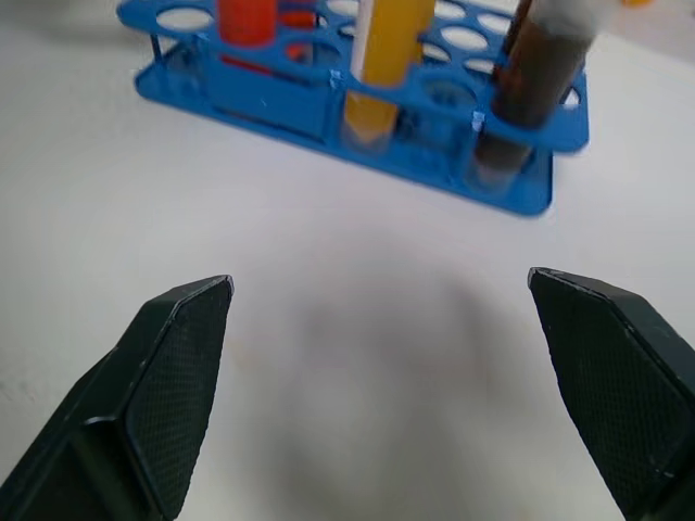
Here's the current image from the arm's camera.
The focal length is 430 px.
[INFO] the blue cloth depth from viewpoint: Can't see any blue cloth
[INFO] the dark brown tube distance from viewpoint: 0.18 meters
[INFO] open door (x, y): Not visible
